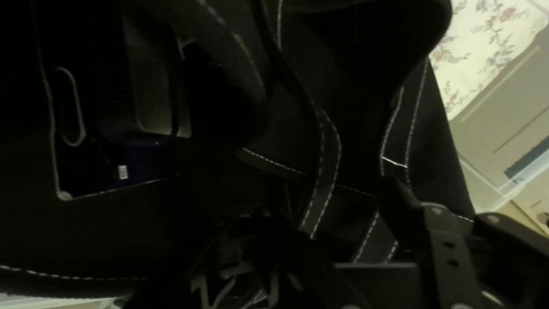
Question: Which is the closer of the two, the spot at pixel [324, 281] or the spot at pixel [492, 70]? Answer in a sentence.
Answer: In the depth comparison of the spot at pixel [324, 281] and the spot at pixel [492, 70], the closer one is the spot at pixel [324, 281].

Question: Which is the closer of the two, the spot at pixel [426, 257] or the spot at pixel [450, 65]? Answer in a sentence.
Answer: In the depth comparison of the spot at pixel [426, 257] and the spot at pixel [450, 65], the closer one is the spot at pixel [426, 257].

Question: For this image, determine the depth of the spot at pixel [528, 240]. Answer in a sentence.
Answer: The distance between the lens and the spot at pixel [528, 240] is 0.105 m.

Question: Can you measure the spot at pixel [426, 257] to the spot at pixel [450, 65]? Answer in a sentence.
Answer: The distance from the spot at pixel [426, 257] to the spot at pixel [450, 65] is 0.537 m.

